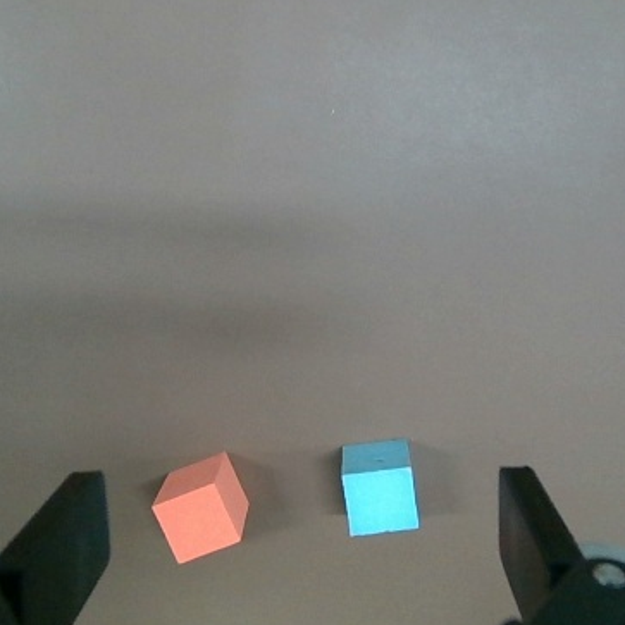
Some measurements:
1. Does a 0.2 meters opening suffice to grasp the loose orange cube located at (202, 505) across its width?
yes
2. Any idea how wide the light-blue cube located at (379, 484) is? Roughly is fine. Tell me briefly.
I'd put it at 0.06 meters.
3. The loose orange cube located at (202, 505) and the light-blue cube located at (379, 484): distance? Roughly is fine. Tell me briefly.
That's roughly 0.15 meters.
